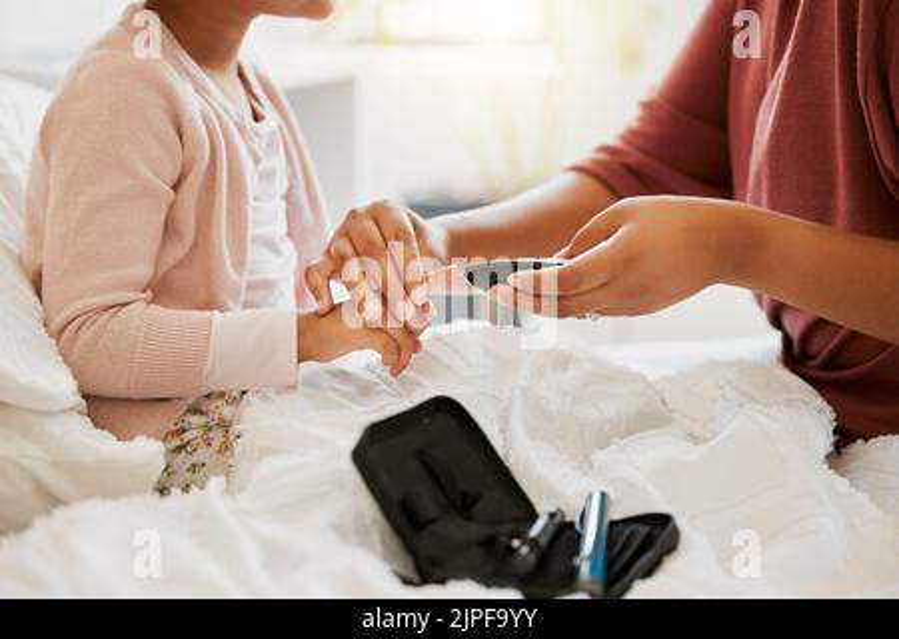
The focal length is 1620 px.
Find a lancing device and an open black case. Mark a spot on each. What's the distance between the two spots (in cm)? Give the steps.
Lancing device: at (594, 544), depth ≈ 102.7 cm
Open black case: at (486, 510), depth ≈ 108.0 cm
Difference across the image ≈ 6.9 cm
Depth difference = 108.0 - 102.7 = 5.3 cm
Total distance = sqrt(difference across the image^2 + depth difference^2) = sqrt(6.9^2 + 5.3^2) = 8.7 cm
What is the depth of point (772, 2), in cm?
141.7
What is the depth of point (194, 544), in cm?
102.6
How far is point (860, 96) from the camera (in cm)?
129.3
